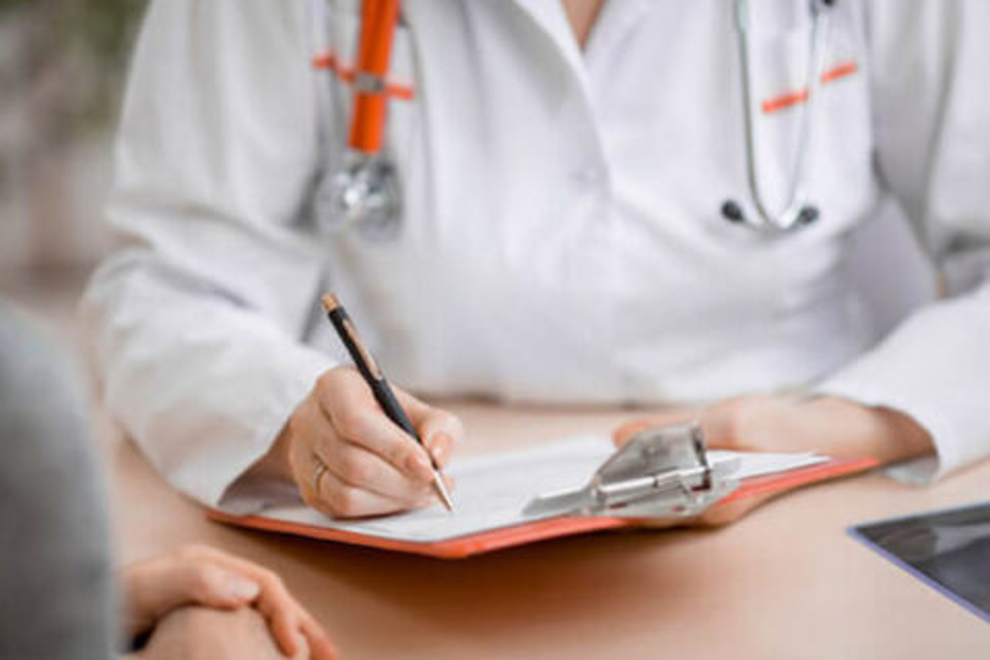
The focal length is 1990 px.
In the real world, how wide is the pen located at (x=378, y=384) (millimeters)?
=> I'd say 8mm.
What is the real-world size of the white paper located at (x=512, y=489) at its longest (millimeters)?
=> I'd guess 289mm.
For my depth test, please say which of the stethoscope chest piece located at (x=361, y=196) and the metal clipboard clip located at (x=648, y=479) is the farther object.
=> The stethoscope chest piece is the farther one.
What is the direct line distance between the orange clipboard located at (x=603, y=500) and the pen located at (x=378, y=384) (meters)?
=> About 0.131m apart.
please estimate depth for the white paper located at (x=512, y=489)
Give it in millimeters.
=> The camera is 1004mm from the white paper located at (x=512, y=489).
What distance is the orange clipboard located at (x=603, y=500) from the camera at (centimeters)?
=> Roughly 92.6cm.
